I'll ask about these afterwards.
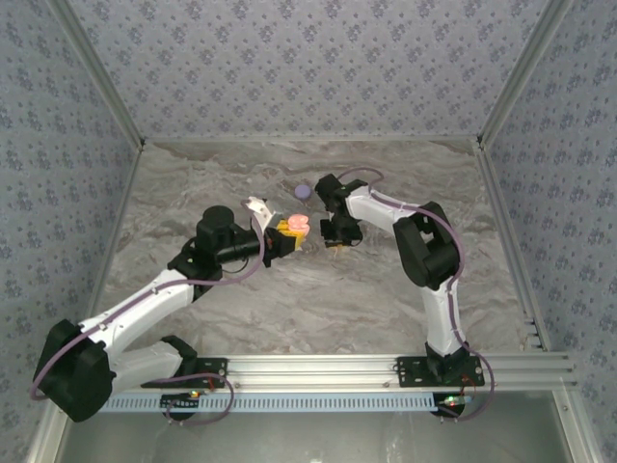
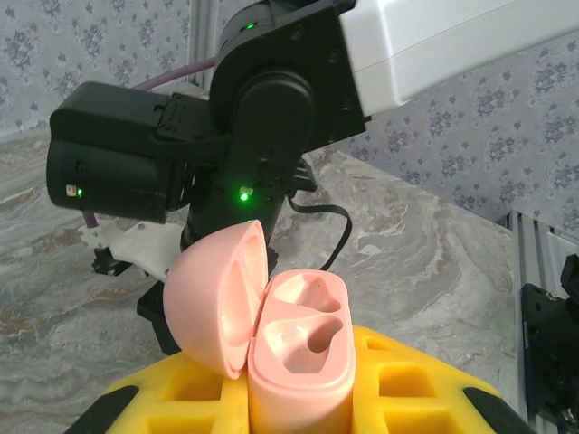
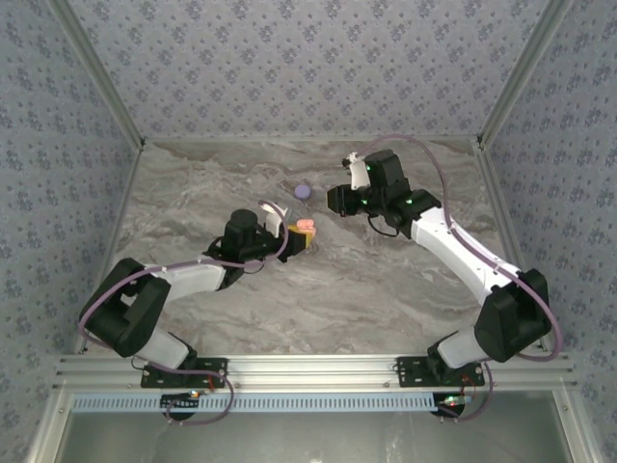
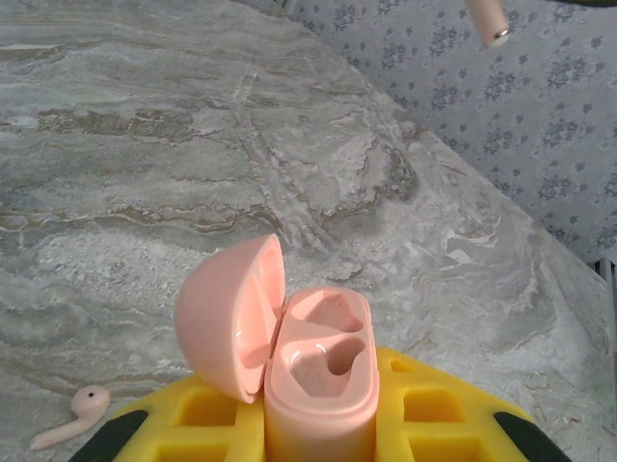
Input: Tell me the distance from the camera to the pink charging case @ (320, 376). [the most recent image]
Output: That's 7.2 centimetres.
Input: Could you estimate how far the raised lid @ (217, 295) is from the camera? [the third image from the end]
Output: I'd say 5.9 centimetres.
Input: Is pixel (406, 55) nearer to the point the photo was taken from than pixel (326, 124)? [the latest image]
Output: no
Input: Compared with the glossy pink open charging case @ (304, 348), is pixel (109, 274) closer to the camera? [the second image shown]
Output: no
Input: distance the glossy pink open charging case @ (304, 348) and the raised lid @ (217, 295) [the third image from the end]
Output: roughly 2.5 centimetres
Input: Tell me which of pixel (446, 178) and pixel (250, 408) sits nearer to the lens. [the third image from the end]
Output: Going with pixel (250, 408).
